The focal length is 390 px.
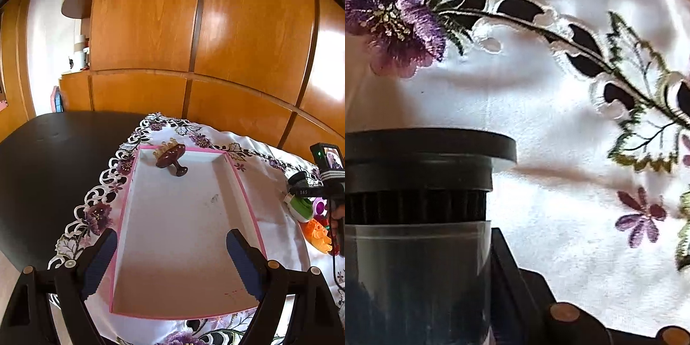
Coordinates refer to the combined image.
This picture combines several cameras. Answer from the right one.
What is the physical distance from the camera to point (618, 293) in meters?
0.155

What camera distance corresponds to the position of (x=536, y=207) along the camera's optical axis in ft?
0.494

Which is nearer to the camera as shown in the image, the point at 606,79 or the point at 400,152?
the point at 400,152

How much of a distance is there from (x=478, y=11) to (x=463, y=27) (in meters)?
0.014

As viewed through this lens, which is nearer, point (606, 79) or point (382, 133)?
point (382, 133)

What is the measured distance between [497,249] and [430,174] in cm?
3.2

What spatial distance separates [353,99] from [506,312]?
9.3cm

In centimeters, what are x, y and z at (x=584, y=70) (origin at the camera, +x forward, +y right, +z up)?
(18.5, 3.4, 4.8)

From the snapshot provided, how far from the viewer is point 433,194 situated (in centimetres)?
9.0

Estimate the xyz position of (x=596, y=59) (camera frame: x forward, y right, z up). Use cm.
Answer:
(19.1, 4.3, 5.5)

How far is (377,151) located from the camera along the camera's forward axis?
8.2 centimetres

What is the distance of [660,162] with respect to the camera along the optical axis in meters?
0.186

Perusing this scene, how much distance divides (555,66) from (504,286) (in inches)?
4.52

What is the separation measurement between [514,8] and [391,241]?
14.0 cm

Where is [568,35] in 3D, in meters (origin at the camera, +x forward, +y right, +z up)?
(0.190, 0.028, 0.068)

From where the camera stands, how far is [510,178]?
149mm

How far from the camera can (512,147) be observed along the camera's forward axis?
0.099 meters

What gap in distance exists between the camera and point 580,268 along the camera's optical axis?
15.1 centimetres

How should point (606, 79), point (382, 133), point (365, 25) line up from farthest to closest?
point (606, 79) > point (365, 25) > point (382, 133)

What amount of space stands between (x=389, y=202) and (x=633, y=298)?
0.386ft

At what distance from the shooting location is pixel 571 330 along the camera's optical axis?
80mm

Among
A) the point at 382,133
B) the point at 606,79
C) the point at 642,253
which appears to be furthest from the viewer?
the point at 606,79
